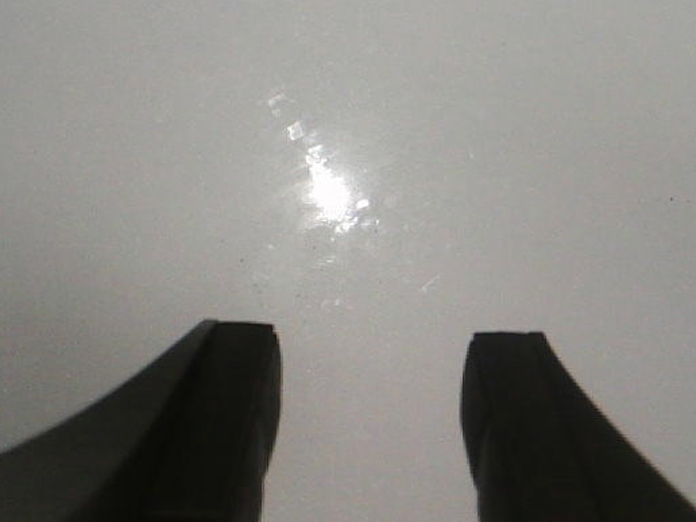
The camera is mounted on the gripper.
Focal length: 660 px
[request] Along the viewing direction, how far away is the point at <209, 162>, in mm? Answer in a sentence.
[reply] The range from the camera to the point at <209, 162> is 371 millimetres.
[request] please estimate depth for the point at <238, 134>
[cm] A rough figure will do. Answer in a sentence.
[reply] The depth of the point at <238, 134> is 38 centimetres.
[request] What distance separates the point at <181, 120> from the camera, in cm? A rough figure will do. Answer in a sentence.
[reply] The distance between the lens and the point at <181, 120> is 38 centimetres.
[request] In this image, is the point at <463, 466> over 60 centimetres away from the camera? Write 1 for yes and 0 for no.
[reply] 0
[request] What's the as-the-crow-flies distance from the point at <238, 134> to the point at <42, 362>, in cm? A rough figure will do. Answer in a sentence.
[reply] The actual distance between the point at <238, 134> and the point at <42, 362> is close to 15 centimetres.
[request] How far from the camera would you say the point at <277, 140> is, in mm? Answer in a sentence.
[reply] The point at <277, 140> has a depth from the camera of 376 millimetres.
